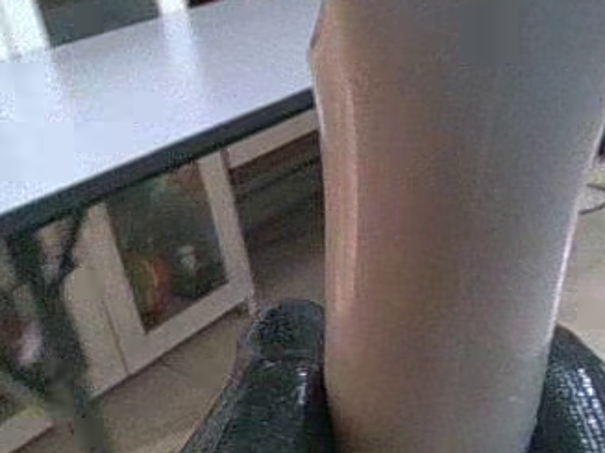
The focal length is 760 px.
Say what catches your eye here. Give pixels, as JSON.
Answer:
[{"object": "broom handle", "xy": [461, 195]}]

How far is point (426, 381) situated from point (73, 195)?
1.733ft

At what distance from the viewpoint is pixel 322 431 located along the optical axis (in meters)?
0.07

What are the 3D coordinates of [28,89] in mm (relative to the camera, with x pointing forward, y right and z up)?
(885, -307, 153)

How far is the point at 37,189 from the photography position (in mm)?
556

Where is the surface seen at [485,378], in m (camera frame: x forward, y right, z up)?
(0.060, 0.015, -0.012)

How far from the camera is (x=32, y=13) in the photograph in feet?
3.69

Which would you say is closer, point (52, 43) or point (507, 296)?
point (507, 296)

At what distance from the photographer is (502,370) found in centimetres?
6.0

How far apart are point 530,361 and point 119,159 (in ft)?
1.82

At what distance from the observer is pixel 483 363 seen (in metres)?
0.06

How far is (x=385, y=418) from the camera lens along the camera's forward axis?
6.5 cm

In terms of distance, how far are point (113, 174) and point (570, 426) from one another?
1.773ft

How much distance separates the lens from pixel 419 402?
6.2 cm

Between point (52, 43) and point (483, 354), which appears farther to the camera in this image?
point (52, 43)

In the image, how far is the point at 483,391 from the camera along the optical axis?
61 mm
